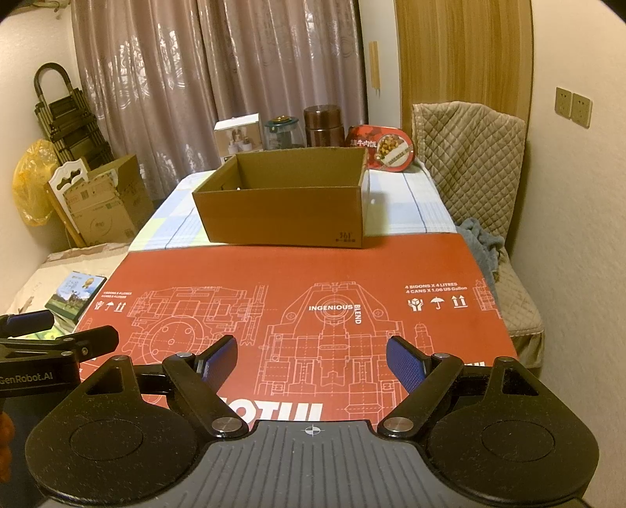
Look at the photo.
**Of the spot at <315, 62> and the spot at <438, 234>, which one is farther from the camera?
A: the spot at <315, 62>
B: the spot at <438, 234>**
A

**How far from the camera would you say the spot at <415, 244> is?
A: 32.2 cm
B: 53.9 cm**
B

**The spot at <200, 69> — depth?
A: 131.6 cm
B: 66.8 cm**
A

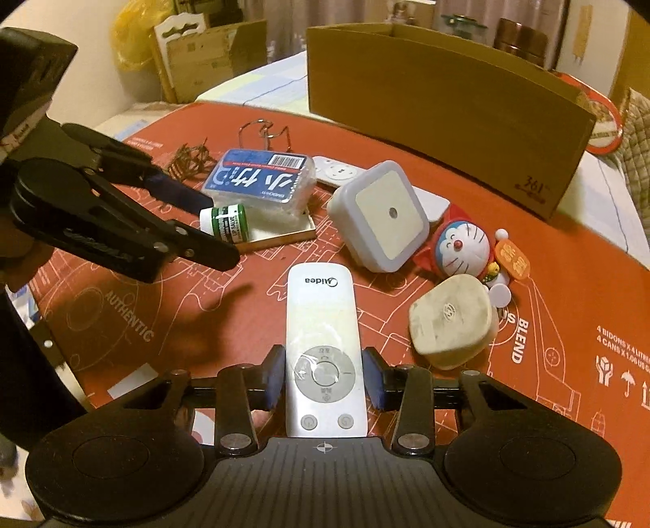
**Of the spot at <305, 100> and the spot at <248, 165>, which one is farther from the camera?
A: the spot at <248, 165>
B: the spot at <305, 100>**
B

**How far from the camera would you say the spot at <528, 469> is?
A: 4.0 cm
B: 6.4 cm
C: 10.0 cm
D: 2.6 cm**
A

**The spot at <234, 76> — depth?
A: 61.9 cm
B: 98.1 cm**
B

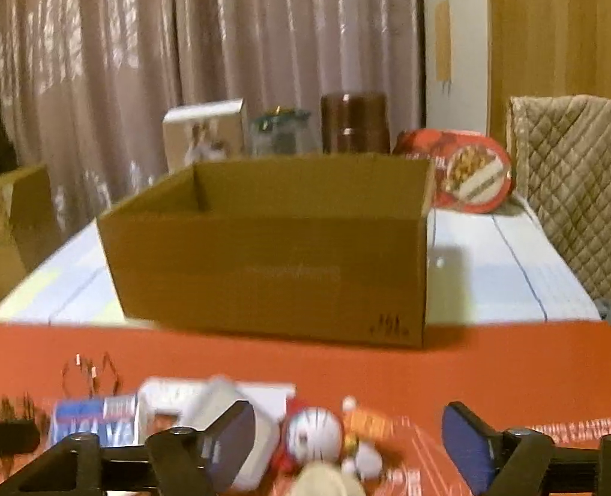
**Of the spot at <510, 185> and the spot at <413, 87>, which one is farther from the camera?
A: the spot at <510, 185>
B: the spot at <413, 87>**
B

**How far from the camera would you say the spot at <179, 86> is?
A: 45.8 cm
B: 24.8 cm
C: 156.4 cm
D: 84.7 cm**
C

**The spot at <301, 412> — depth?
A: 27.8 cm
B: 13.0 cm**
A

